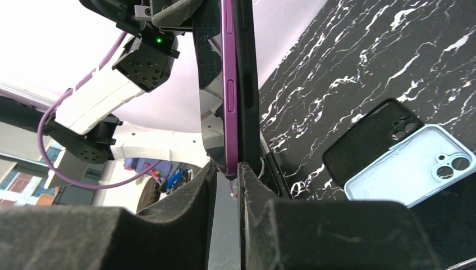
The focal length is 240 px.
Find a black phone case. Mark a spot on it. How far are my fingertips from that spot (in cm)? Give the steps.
Where the fingertips would meet: pixel (225, 166), depth ~ 14.9 cm
Black phone case: pixel (390, 122), depth ~ 36.4 cm
Forward = object depth - fingertip depth = 36.4 - 14.9 = 21.5 cm
Right of the fingertips ~ 23.8 cm
Down from the fingertips ~ -4.0 cm
Total distance = sqrt(forward**2 + right**2 + down**2) = sqrt(21.5**2 + 23.8**2 + (-4.0)**2) = 32.3 cm
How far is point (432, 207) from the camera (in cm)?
28.1
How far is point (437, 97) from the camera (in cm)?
32.5
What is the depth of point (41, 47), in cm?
59.8
